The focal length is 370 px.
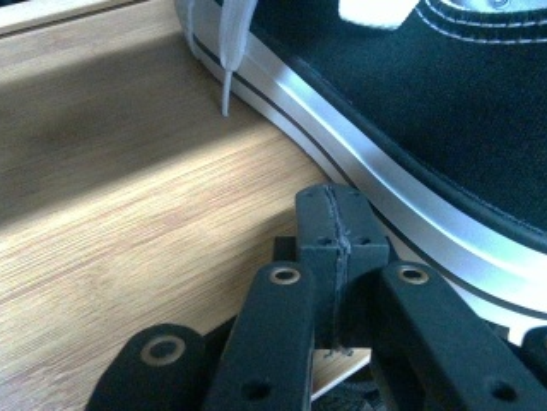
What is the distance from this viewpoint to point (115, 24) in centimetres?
18.9

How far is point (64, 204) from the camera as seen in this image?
0.127 m

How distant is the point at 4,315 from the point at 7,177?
0.176 feet

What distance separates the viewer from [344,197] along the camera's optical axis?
0.313 feet

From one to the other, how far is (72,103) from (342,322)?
0.464ft

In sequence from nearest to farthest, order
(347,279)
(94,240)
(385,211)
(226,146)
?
1. (347,279)
2. (385,211)
3. (94,240)
4. (226,146)

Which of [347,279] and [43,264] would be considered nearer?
[347,279]

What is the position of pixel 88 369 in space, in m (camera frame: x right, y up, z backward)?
(-0.047, -0.041, -0.096)

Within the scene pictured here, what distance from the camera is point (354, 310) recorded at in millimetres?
78

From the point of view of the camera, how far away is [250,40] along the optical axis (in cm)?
12.5

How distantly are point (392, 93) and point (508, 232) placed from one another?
0.050 metres

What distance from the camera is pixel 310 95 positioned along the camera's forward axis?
4.72 inches

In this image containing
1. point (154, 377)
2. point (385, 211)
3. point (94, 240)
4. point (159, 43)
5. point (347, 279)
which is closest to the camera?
point (154, 377)

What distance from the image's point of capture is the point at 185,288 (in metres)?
0.107

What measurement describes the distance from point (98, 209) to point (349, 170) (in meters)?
0.083

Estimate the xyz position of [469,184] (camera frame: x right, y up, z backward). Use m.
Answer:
(0.053, 0.006, -0.097)

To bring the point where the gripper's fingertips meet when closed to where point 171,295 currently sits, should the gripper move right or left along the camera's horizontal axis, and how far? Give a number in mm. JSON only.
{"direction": "left", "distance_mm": 44}

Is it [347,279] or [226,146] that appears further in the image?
[226,146]

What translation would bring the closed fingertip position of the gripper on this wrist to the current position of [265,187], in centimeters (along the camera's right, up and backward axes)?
(-1.8, 1.4, -1.5)

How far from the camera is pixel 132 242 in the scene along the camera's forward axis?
0.117 meters

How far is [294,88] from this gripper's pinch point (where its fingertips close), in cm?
4.8

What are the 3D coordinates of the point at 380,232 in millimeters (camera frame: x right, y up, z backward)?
(23, -6, -79)

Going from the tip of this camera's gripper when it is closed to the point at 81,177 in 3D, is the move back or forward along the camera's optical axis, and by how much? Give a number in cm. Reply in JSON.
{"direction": "forward", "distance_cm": 2.1}

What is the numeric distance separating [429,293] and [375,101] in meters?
0.066

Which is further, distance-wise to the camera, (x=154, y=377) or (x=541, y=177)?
(x=541, y=177)

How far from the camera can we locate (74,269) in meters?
0.113
